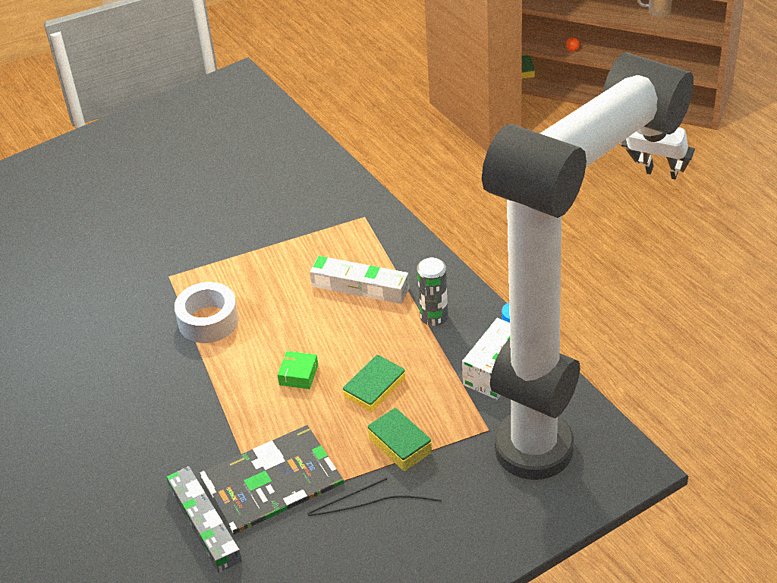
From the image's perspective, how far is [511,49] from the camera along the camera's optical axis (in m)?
4.251

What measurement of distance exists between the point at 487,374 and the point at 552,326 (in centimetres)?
34.0

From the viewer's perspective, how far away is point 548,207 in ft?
6.422

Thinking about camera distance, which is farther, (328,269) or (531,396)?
(328,269)

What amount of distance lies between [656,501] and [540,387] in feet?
1.024

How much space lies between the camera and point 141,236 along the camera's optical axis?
2908 mm

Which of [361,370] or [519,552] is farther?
[361,370]

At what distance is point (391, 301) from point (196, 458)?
0.497 m

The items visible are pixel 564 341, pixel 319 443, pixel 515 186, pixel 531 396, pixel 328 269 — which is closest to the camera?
pixel 515 186

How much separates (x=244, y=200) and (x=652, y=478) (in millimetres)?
1068

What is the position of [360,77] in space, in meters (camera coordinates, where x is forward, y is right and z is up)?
(4.809, -0.094, 0.724)

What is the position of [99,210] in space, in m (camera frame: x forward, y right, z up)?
(2.974, -0.603, 0.169)

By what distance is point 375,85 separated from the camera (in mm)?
4771

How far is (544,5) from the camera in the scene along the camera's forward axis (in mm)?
4461

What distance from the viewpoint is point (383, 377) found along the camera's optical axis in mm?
2554

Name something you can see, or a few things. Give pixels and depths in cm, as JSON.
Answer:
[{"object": "book", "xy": [271, 479], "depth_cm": 242.4}]

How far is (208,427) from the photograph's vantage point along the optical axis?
8.307 feet

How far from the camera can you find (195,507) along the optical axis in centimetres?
236.3
